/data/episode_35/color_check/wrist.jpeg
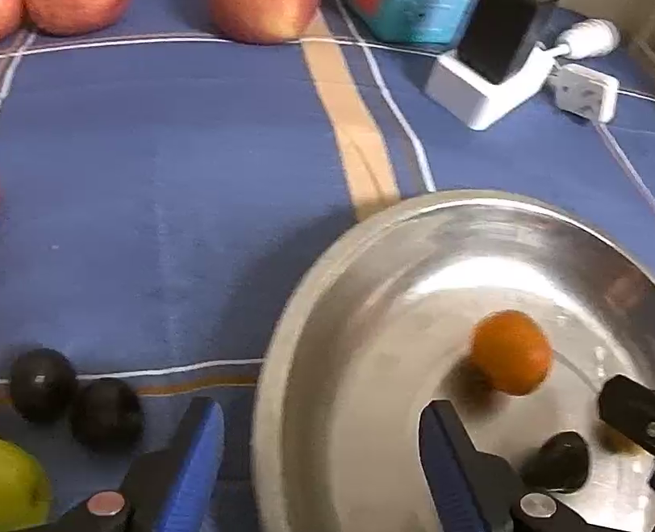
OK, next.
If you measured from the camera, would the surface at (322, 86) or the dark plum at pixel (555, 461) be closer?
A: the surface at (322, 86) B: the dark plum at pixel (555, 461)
B
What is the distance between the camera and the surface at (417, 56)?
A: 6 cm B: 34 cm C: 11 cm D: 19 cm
B
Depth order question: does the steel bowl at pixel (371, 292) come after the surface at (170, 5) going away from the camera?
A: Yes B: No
B
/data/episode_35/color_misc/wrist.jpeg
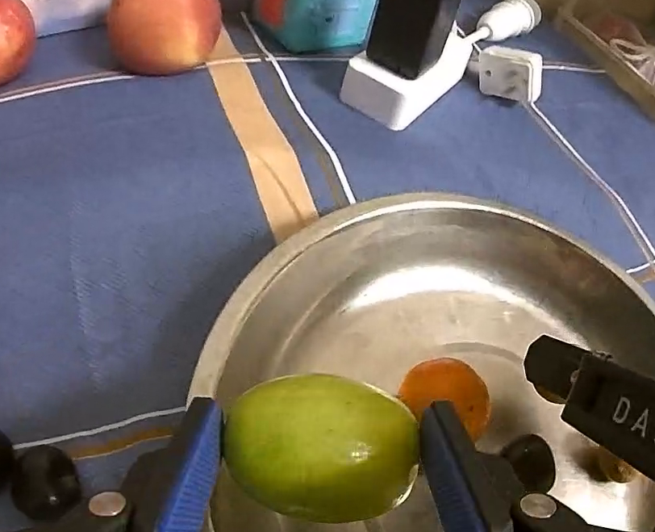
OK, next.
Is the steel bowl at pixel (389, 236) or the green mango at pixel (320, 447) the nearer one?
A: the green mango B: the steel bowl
A
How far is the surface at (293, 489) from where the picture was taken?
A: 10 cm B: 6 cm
A
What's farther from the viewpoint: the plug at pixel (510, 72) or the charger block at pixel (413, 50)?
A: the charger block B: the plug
B
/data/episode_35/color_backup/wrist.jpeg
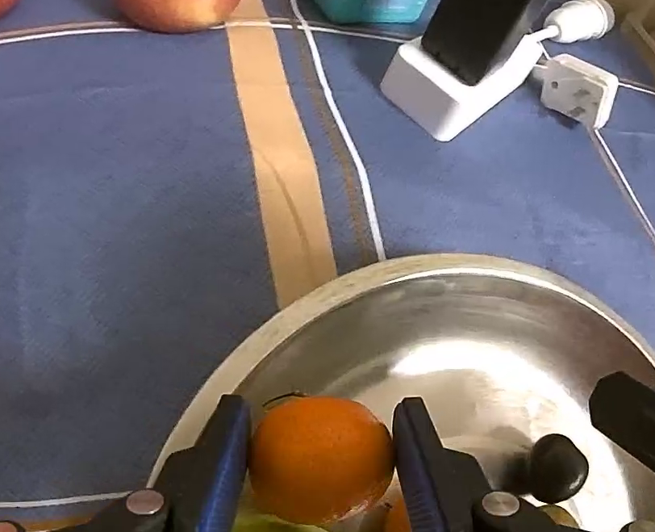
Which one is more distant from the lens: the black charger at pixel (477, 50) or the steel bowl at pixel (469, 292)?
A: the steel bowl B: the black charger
B
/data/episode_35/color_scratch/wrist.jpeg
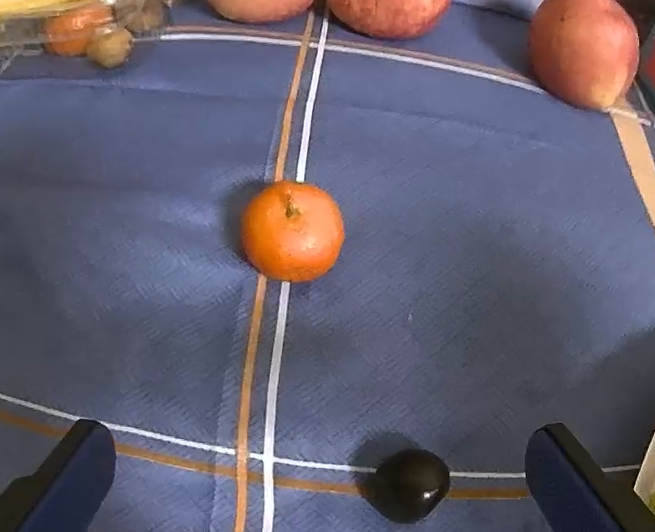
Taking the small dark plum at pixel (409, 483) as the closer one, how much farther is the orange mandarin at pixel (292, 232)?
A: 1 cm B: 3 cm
B
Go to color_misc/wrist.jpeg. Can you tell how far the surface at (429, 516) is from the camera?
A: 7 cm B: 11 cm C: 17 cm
C
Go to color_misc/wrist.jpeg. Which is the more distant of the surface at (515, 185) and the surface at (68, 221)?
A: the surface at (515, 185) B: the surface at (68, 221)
A
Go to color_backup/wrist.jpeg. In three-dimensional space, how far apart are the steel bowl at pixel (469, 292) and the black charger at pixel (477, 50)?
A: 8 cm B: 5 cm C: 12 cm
C
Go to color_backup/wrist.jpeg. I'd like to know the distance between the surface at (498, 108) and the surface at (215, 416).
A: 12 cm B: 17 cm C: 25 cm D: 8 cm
C
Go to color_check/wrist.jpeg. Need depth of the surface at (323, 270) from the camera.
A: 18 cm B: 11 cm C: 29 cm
A
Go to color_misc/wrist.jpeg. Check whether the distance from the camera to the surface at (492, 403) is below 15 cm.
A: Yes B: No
B
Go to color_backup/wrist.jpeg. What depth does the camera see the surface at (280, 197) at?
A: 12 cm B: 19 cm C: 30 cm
B
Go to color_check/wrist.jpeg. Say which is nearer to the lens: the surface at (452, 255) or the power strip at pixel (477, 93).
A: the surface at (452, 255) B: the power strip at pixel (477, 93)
A
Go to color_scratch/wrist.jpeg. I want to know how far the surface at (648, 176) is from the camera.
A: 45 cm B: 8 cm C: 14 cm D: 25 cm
D
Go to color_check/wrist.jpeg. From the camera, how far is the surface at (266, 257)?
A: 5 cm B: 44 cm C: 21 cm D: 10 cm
C
